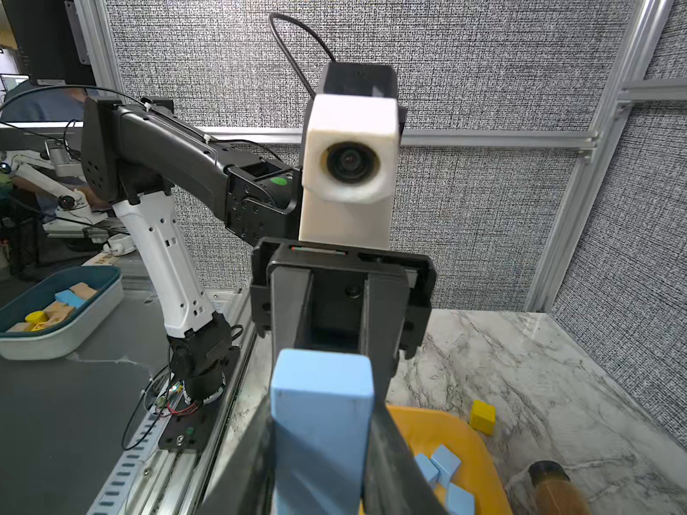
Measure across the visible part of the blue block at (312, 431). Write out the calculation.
True size ≈ 2.6 cm
Opposite edges: (275, 431), (368, 431)
Size in pixels = 368 - 275 = 93 px
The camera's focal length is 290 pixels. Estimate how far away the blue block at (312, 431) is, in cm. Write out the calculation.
Depth = focal length × true size / size in pixels = 290 × 2.6 / 93 = 8.1 cm
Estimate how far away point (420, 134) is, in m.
0.647
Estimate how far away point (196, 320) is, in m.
0.440
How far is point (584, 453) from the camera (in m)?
0.449
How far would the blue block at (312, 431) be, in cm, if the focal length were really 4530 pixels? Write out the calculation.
Depth = focal length × true size / size in pixels = 4530 × 2.6 / 93 = 126.6 cm
